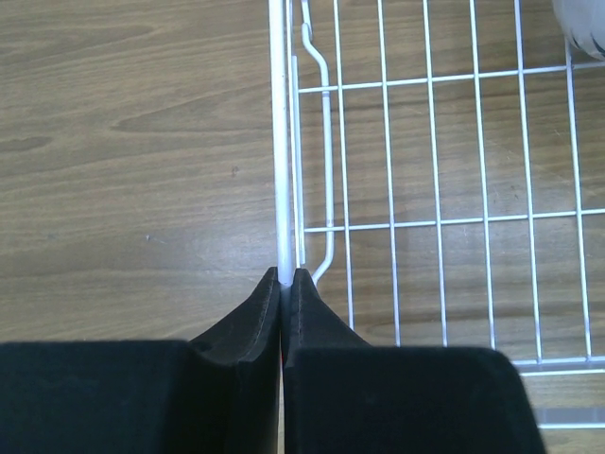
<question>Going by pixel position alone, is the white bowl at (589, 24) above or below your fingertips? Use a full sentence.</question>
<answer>The white bowl at (589, 24) appears above the fingertips in the photo.</answer>
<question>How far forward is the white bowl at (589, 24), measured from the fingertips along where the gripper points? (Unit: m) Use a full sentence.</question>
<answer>To be level with the white bowl at (589, 24), the gripper must still advance 0.113 metres.</answer>
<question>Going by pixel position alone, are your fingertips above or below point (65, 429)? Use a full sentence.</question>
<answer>In the photo, the fingertips are above point (65, 429).</answer>
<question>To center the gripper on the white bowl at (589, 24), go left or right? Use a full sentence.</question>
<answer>The white bowl at (589, 24) lies to the gripper's right.</answer>
